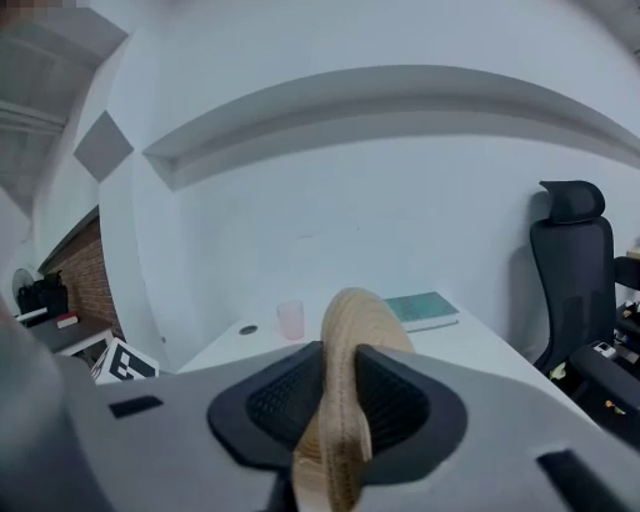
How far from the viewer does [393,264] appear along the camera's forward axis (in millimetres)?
597

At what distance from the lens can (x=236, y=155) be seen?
640mm

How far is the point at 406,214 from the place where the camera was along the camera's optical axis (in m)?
0.565

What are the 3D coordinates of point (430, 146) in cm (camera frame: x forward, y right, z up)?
(51.5, 36.6, 37.1)

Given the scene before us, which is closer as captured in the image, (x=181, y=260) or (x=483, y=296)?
(x=483, y=296)

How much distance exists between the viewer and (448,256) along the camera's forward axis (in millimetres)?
558

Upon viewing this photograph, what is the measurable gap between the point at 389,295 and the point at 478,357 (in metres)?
0.349

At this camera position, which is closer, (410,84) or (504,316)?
(410,84)

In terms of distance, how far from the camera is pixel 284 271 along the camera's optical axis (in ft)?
2.196

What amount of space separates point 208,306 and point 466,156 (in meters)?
1.176

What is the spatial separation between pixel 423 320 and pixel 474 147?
24.48 inches

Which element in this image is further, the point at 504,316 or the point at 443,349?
the point at 504,316

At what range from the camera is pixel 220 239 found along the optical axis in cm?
70.0

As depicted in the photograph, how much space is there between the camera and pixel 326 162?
58.8 centimetres

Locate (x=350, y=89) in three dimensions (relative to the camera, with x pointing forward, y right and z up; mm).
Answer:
(469, 84, 526)

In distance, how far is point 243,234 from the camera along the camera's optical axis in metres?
0.678

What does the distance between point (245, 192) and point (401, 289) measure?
0.653m

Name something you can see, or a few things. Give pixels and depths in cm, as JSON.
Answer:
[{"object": "woven disc", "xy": [343, 349], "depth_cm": 10.4}]
